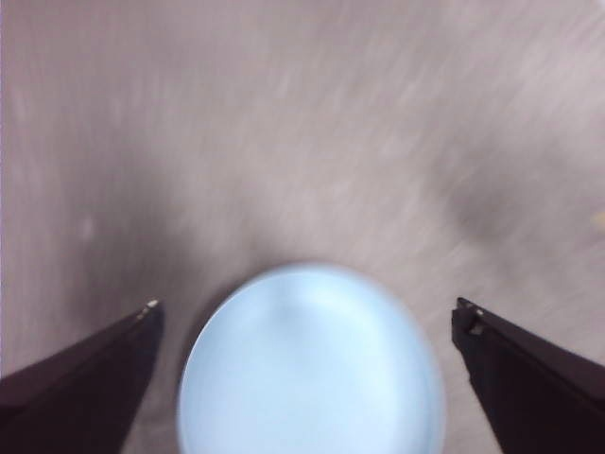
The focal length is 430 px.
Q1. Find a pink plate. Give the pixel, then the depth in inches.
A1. I don't see the pink plate anywhere in the frame.

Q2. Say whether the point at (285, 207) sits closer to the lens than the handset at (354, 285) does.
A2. I don't see any handset in this image.

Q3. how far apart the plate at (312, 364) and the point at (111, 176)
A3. approx. 9.6 inches

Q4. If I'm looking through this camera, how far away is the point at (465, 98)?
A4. approx. 22.0 inches

